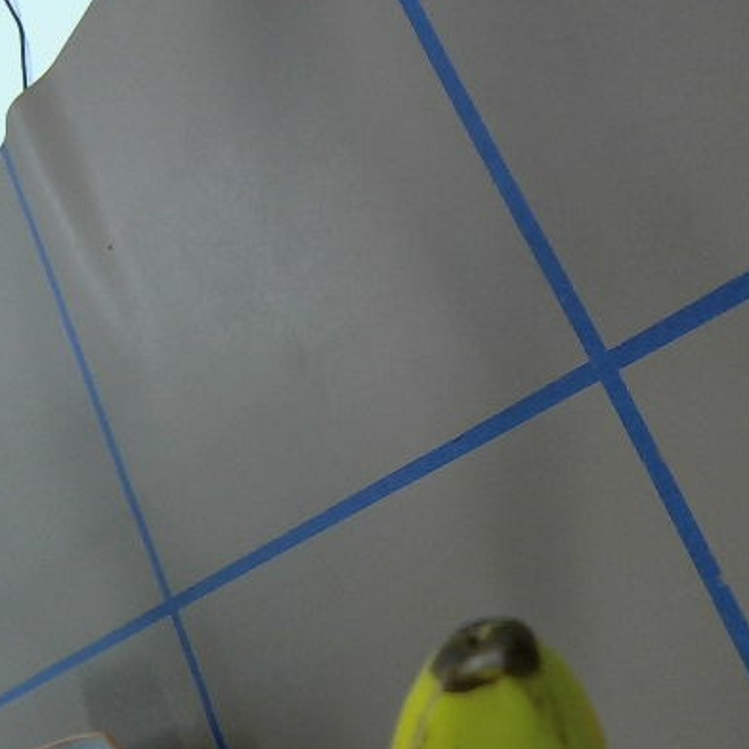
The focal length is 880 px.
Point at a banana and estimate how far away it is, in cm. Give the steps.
Position in the image: (499, 723)
Opposite edges: (402, 708), (591, 708)
Apparent size = 591 - 402 = 189 px
Physical size ≈ 3.1 cm
Distance = focal length × physical size / apparent size = 880 × 3.1 / 189 = 14.4 cm
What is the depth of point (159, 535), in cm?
63.8
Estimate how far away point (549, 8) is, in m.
0.40
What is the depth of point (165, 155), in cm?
58.6
